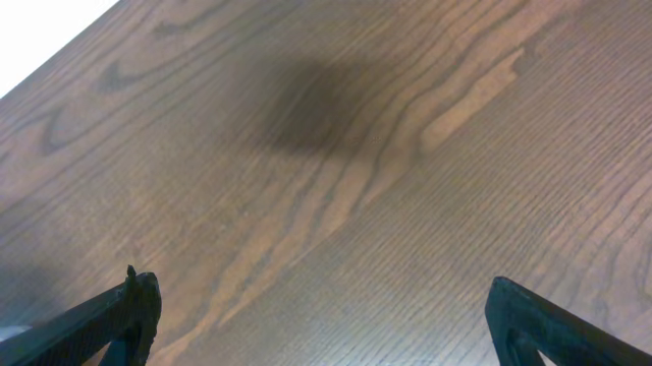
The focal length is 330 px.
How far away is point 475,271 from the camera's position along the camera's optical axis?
249mm

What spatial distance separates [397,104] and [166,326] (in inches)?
10.81

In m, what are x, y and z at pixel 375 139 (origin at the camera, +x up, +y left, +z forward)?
(0.036, -0.045, 0.283)

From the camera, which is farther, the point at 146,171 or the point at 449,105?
the point at 146,171

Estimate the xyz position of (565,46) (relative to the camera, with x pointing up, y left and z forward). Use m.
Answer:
(0.113, -0.203, 0.273)

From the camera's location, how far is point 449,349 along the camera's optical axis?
24.1 cm

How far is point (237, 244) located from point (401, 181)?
0.487ft

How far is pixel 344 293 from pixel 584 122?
233 millimetres

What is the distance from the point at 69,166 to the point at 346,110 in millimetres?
281

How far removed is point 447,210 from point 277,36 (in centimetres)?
22.6

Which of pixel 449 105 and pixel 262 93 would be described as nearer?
pixel 449 105

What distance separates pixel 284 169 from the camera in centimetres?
29.0

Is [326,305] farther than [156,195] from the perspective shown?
No

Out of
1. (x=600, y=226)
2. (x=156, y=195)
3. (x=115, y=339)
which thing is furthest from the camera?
(x=156, y=195)

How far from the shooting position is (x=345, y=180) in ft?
0.92

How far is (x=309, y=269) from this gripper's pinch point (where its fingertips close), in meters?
0.18

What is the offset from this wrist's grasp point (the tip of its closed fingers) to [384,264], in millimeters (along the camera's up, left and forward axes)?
(-31, -49, 166)

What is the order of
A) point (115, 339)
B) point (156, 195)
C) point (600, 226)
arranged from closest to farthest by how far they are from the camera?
point (115, 339)
point (600, 226)
point (156, 195)

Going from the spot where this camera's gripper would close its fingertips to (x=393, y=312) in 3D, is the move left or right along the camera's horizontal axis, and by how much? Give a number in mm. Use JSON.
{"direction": "right", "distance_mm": 54}

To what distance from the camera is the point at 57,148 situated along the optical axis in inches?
13.15

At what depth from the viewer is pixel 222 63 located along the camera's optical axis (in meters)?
0.32

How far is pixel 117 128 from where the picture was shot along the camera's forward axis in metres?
0.33

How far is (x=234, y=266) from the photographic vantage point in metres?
0.28

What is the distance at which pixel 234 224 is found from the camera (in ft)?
0.94

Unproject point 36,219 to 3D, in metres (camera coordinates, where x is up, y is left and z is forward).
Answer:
(-0.037, 0.282, 0.321)

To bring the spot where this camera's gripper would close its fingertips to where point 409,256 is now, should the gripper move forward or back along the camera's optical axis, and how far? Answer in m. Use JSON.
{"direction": "forward", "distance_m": 0.164}

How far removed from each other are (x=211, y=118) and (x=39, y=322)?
243 mm
